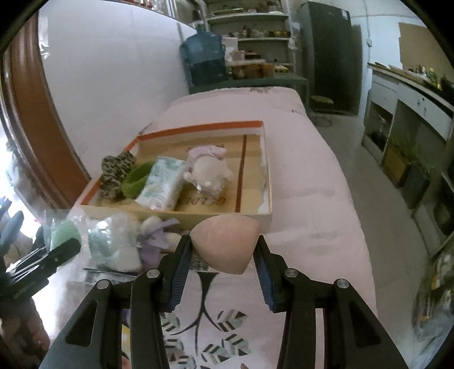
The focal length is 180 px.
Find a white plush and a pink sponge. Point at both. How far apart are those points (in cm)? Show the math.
White plush: at (208, 170), depth ≈ 20.7 cm
Pink sponge: at (226, 244), depth ≈ 9.5 cm
Difference across the image ≈ 5.9 cm
Depth difference = 20.7 − 9.5 = 11.2 cm
Straight-line distance = √(difference across the image² + depth difference²) = √(5.9² + 11.2²) = 12.7 cm
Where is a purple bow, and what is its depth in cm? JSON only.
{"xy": [159, 236], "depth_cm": 16.0}
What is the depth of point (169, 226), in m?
0.168
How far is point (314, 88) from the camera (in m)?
1.586
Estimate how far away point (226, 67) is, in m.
0.978
